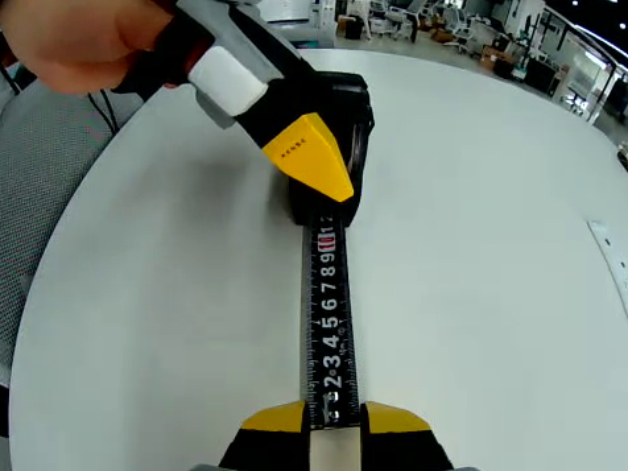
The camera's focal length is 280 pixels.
Measure the width of the tape measure at <330, 354> from the image. Roughly is fine.
Roughly 22 mm
